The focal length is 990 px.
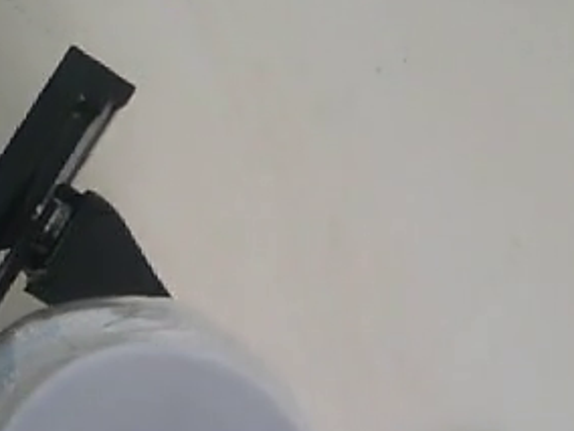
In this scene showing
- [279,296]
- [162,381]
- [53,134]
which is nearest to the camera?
[162,381]

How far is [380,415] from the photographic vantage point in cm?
36.5

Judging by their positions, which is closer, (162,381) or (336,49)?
(162,381)

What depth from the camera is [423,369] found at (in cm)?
37.5

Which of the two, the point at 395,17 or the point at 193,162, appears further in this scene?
the point at 395,17

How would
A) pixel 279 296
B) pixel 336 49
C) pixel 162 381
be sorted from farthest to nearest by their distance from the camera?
pixel 336 49, pixel 279 296, pixel 162 381

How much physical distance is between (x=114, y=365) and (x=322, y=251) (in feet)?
0.94

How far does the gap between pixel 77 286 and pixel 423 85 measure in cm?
23.4

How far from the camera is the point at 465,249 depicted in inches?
15.56

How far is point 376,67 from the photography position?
0.42m

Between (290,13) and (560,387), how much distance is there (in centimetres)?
18.0

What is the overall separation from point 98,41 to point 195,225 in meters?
0.09

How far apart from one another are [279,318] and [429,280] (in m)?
0.06

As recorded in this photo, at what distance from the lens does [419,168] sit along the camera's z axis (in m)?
0.41

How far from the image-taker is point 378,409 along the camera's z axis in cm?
36.6

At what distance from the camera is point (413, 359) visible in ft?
1.23

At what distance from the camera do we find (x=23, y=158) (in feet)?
0.71

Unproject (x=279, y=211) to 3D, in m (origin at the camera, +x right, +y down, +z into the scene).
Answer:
(-0.003, -0.002, 0.387)

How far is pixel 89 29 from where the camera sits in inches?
15.71

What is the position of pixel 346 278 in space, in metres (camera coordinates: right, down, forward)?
(0.022, 0.024, 0.382)

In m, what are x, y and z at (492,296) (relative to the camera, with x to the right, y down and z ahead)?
(0.076, 0.031, 0.390)

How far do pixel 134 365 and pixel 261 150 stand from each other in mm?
298
